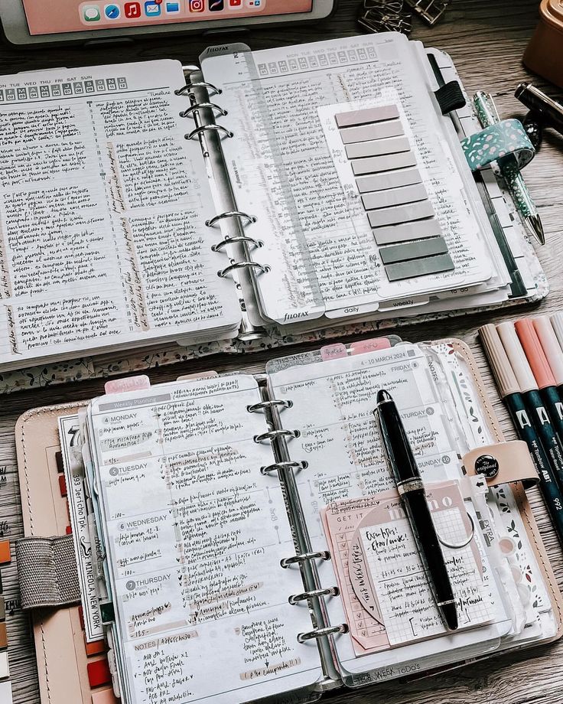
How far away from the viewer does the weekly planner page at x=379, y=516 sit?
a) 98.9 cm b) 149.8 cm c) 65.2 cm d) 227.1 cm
c)
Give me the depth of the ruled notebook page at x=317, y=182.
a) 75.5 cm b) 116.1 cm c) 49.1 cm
a)
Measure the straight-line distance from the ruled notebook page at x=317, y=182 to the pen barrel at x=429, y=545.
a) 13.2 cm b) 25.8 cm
b)
